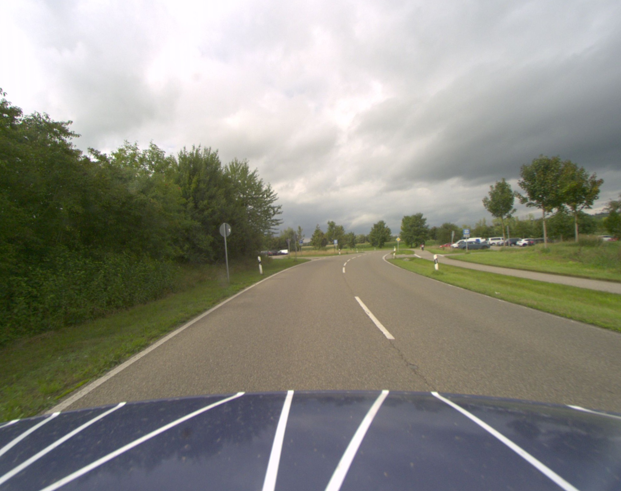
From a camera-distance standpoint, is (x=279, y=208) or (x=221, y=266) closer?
(x=221, y=266)

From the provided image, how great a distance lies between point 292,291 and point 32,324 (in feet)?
23.6

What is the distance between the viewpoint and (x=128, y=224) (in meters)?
9.73

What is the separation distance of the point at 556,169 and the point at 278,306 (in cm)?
2335

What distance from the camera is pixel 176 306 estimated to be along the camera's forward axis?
8366 mm

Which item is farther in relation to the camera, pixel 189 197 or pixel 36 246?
pixel 189 197

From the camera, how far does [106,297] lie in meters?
7.21

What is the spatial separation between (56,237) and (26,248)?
7.49ft

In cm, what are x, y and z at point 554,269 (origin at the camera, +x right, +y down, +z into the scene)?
(1309, 130, 1619)

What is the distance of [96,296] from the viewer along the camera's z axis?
6.56 m

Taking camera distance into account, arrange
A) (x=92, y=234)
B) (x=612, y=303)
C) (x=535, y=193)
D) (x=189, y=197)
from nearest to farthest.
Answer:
1. (x=612, y=303)
2. (x=92, y=234)
3. (x=189, y=197)
4. (x=535, y=193)

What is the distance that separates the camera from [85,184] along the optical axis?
657 centimetres

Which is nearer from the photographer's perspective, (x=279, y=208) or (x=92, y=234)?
(x=92, y=234)

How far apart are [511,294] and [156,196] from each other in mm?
13244

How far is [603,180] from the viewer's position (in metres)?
24.9

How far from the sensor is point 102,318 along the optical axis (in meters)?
6.63

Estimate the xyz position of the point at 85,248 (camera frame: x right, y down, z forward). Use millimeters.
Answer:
(-8009, 98, 9360)

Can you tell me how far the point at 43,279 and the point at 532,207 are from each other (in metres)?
27.7

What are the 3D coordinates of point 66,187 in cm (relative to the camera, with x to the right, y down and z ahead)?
(-701, -166, 755)

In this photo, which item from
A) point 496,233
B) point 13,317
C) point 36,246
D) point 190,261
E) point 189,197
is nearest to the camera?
point 13,317

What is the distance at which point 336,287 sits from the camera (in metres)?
11.3

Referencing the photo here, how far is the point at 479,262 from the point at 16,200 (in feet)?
88.1

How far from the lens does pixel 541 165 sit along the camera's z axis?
21.6m
